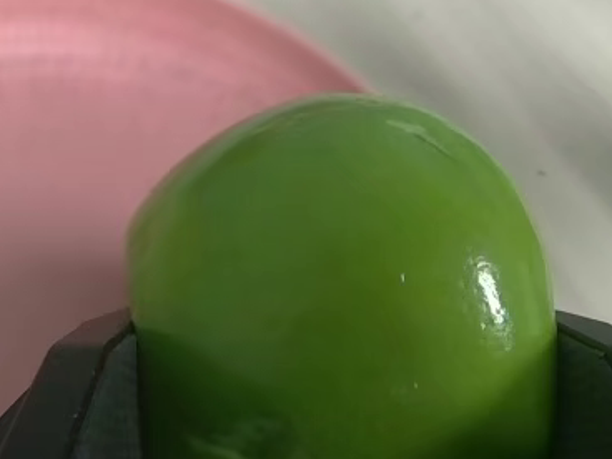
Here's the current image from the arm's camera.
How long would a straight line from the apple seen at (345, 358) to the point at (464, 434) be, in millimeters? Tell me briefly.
Around 18 millimetres.
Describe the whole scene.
A smooth, glossy green object that looks like a fruit fills much of the view, with dark gripper fingers on either side. Behind it are a blurry pink item with a curved edge and a pale surface.
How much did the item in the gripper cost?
I can't tell its price from the photo.
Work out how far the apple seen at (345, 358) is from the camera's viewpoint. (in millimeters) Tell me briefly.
Around 78 millimetres.
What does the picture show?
It shows a close-up of a shiny, rounded green object between dark gripper fingers, with something pink behind it.
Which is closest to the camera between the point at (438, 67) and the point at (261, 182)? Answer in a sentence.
It's the point at (261, 182).
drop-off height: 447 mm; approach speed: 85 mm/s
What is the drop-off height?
The drop-off height is 447 mm.
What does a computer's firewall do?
Filters network traffic
